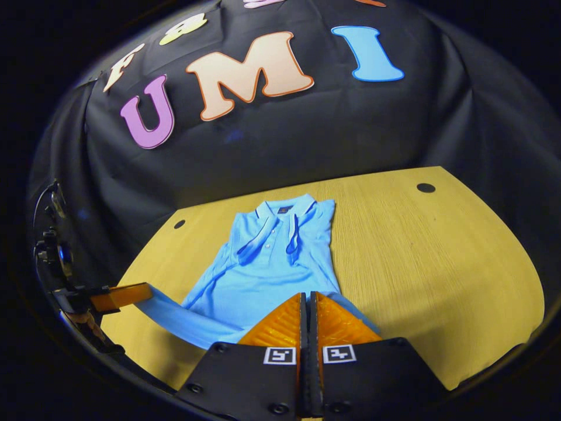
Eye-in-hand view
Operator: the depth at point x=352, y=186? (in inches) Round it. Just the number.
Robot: 20
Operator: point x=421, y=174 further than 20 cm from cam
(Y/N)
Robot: Y
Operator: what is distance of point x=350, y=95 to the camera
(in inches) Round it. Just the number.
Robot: 16
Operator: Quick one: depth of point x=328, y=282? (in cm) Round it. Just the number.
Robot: 27
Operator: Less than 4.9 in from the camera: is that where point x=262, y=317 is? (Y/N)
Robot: N
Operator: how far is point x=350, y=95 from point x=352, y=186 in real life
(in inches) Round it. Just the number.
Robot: 13
